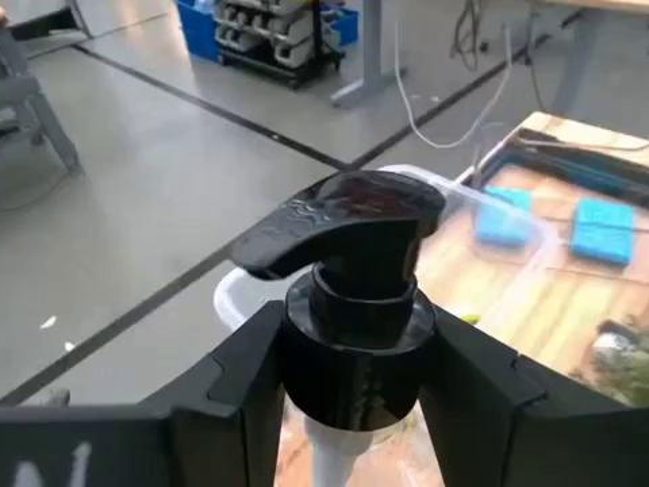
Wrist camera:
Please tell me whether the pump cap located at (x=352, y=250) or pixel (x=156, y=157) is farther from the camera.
pixel (x=156, y=157)
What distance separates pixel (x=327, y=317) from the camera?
0.08 metres
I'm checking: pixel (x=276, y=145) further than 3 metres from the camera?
no
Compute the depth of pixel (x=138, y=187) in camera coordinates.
2.26 metres
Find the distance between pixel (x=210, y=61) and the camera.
3.42 metres
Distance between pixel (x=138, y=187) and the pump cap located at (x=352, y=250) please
2.41 metres
